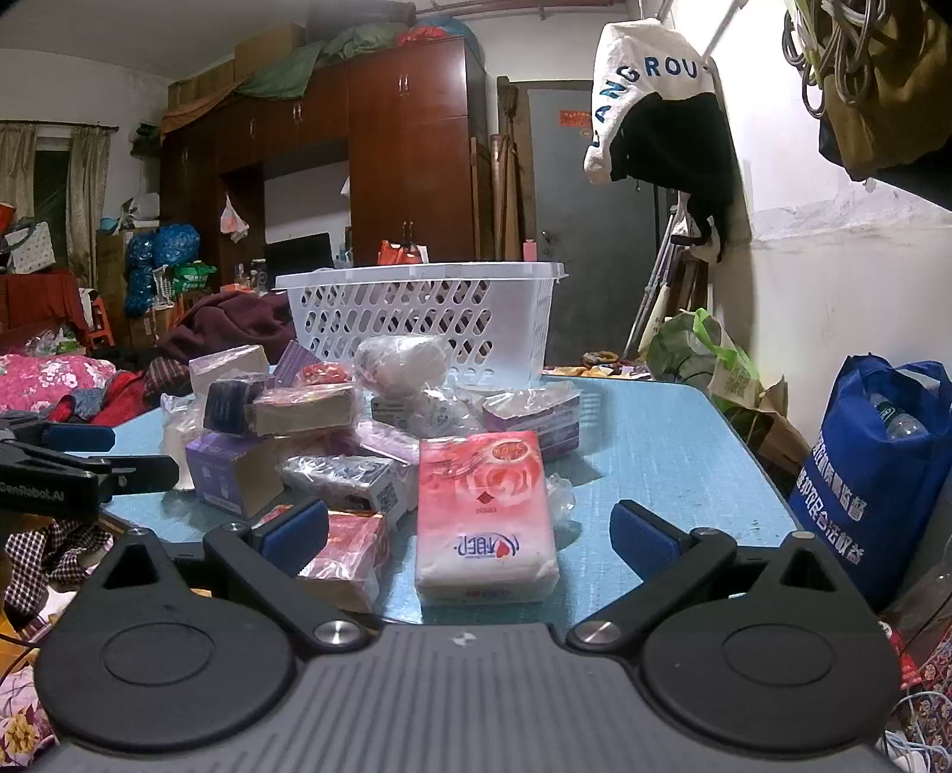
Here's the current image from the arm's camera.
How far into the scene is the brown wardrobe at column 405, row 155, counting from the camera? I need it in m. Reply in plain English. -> From where the picture was taken, the brown wardrobe at column 405, row 155 is about 2.355 metres away.
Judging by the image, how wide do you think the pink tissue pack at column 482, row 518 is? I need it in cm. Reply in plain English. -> The span of the pink tissue pack at column 482, row 518 from edge to edge is 5.4 centimetres.
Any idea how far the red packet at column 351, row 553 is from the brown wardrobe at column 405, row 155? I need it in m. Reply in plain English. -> Going straight from the red packet at column 351, row 553 to the brown wardrobe at column 405, row 155 covers 2.689 metres.
